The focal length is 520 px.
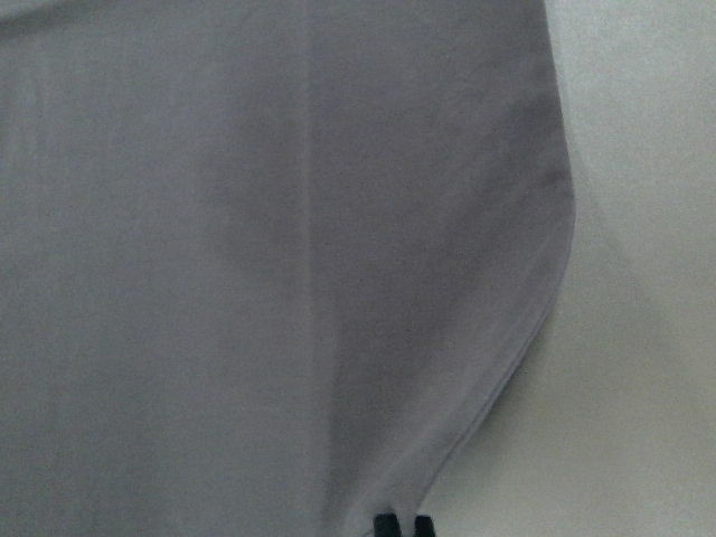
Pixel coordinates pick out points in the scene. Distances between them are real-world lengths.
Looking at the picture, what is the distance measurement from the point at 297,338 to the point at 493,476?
0.109 metres

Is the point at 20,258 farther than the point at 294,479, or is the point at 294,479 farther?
the point at 20,258

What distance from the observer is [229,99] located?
27.0cm

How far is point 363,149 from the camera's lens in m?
0.250

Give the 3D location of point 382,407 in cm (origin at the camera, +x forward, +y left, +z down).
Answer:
(24.0, -1.0, 6.5)

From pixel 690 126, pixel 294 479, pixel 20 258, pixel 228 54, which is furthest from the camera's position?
pixel 20 258

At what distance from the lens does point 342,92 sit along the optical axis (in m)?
0.254

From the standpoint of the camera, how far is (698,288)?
0.212 meters

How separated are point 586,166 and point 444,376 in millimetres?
112

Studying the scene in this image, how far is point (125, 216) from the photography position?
0.281 metres

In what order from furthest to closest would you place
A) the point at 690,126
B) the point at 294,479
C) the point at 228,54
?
the point at 228,54 > the point at 294,479 > the point at 690,126

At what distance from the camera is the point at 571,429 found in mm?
221

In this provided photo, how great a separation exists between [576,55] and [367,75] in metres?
0.095

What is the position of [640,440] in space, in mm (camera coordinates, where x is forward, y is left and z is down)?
(214, -117, 72)

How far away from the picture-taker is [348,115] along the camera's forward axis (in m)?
0.253

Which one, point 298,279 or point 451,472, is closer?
point 451,472

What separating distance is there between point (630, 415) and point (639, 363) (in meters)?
0.022

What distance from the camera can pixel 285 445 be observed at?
0.250 m

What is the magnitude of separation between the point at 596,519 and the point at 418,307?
11.6 cm

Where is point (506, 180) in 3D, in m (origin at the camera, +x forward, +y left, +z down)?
(0.233, -0.066, -0.039)

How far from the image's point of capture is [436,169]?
24.1cm

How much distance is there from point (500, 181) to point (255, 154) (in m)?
0.122
